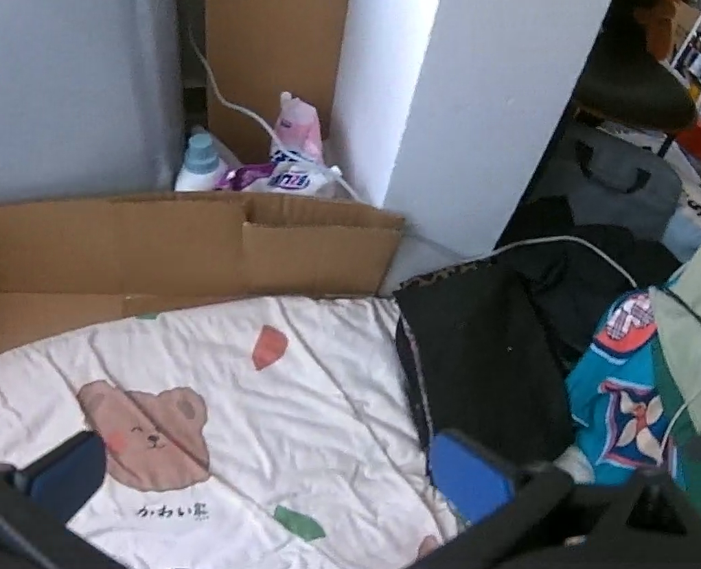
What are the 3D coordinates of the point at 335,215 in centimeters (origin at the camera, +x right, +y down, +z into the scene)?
(-2.1, -10.2, 74.4)

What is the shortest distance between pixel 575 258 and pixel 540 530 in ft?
3.170

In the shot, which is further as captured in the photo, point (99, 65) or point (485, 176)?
point (485, 176)

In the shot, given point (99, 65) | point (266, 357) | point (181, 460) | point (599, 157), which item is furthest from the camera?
point (599, 157)

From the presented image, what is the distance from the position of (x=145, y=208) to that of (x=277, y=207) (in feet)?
0.640

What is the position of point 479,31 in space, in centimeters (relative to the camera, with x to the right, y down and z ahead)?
(16.4, -30.2, 54.2)

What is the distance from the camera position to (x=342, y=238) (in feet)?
2.419

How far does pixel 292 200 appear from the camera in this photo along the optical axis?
73.1cm

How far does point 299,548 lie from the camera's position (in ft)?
2.042

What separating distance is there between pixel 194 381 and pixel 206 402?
40 millimetres

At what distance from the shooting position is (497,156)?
71.4 cm

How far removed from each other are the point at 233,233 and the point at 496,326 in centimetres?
43.4

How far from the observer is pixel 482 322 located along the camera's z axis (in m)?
0.769

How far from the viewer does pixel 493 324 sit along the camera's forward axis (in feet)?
2.558

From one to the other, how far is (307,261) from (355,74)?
32.9 centimetres

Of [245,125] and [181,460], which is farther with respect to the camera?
[245,125]

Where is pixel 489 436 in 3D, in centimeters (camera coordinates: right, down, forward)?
(21.1, 21.9, 70.4)

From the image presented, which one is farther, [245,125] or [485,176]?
[245,125]

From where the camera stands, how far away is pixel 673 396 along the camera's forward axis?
572 millimetres

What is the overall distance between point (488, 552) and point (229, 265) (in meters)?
0.764

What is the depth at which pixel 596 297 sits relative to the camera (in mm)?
874

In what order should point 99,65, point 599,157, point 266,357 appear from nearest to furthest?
point 99,65 → point 266,357 → point 599,157

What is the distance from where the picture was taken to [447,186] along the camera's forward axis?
2.458 ft
